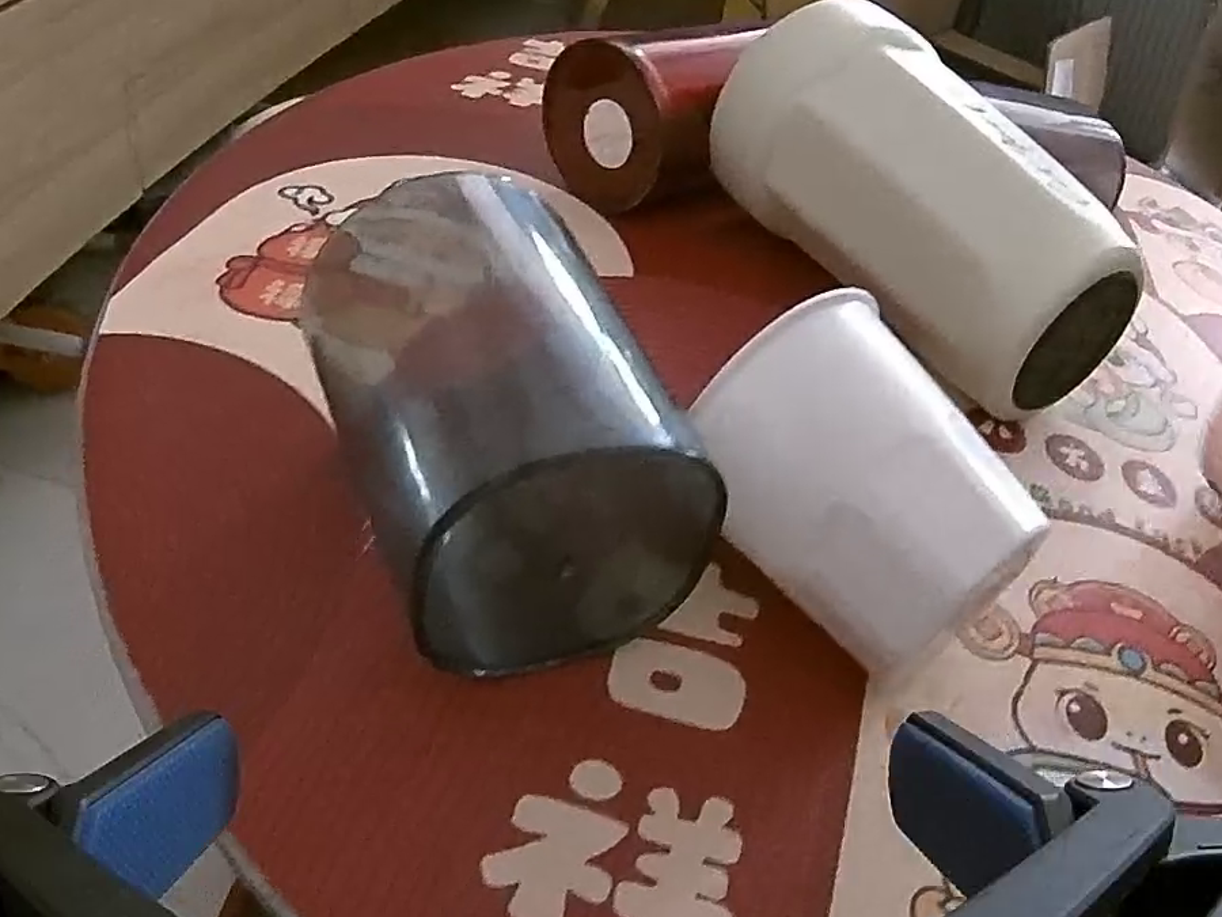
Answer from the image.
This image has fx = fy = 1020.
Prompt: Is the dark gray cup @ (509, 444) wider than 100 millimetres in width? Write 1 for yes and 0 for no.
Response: 0

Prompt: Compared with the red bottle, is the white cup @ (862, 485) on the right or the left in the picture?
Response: right

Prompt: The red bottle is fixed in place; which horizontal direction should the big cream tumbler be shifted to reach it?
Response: left

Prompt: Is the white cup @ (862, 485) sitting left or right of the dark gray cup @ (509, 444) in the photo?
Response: right

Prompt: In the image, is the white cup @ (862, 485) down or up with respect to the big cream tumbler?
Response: down

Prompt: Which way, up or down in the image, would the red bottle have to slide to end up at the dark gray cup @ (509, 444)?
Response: down

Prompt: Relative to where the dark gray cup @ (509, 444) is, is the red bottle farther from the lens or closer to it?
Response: farther

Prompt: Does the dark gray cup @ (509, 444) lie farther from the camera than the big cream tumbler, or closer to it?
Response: closer

